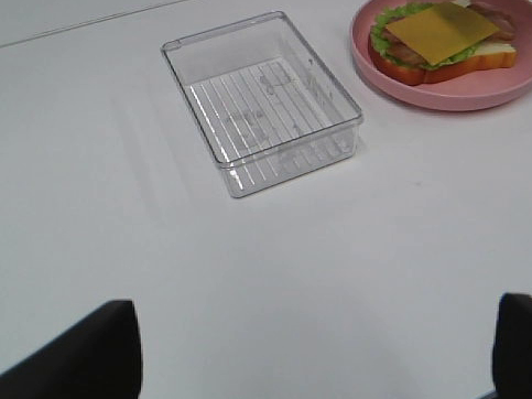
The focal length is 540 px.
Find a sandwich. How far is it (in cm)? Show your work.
Position in the image: (421, 42)
Opposite edges: (368, 47), (513, 37)
Apparent size = √((513 − 368)² + (47 − 37)²) = 145 px
True size ≈ 15.0 cm
Depth = focal length × true size ÷ apparent size = 540 × 15.0 ÷ 145 = 55.9 cm
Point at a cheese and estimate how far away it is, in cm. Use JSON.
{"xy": [443, 29], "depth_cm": 56.8}
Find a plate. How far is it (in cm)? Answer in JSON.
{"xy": [479, 89], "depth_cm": 54.8}
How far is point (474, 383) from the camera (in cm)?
36.0
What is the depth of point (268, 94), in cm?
56.3
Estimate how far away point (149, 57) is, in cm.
61.1
